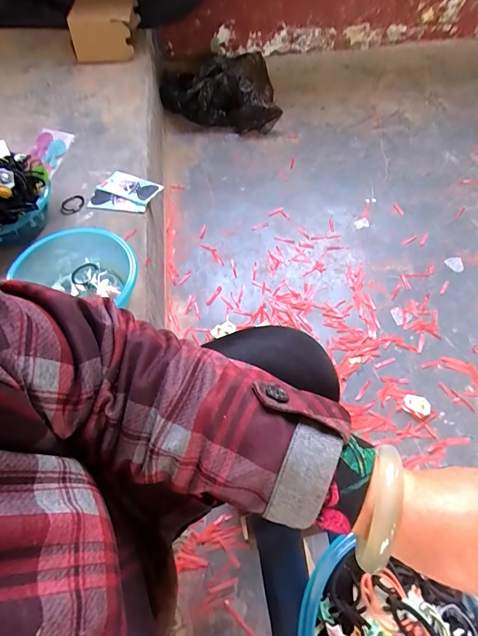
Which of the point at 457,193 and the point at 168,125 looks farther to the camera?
the point at 168,125

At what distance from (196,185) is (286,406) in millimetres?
1022

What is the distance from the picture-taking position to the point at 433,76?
1424 mm

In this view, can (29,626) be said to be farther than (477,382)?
No

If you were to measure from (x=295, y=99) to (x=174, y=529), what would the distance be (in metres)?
1.449

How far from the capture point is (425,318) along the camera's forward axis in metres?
0.879

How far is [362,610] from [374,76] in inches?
65.39

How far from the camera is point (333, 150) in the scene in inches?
47.09

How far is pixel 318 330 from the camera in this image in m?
0.871

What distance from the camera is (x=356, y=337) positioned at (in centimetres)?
86.0

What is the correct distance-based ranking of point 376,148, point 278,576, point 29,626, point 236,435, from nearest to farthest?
point 29,626, point 236,435, point 278,576, point 376,148

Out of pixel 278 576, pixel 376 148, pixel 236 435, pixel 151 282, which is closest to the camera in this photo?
pixel 236 435

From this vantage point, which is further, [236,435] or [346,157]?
[346,157]

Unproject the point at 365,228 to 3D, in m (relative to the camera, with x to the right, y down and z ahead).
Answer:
(0.357, -0.253, 1.042)

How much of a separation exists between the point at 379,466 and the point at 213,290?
2.410 feet

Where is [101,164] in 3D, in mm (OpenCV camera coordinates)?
(-356, -399, 953)

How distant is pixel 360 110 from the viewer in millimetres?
1299

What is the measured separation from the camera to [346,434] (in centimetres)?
23.2

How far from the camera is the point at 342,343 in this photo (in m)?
0.848

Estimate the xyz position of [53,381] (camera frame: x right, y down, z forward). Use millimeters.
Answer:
(-110, 38, 217)

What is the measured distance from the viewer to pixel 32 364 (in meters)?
0.208

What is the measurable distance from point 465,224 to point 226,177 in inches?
27.72

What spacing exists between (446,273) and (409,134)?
1.900 feet
